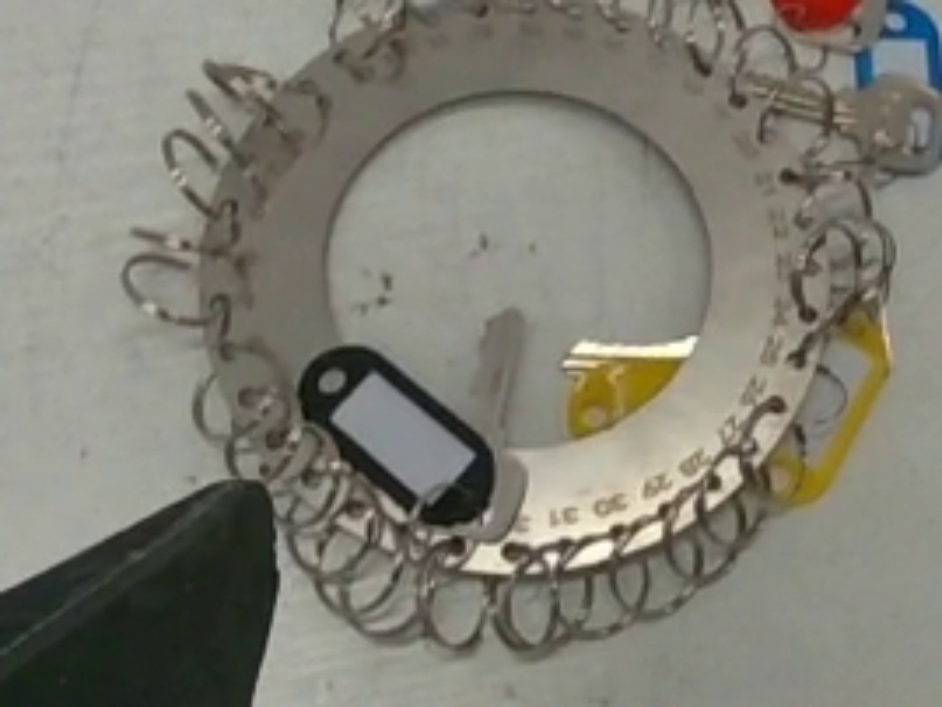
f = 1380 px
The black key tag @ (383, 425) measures 20 millimeters across.
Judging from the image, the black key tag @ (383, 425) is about 48 millimeters long.
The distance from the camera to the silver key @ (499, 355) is 307 millimeters.
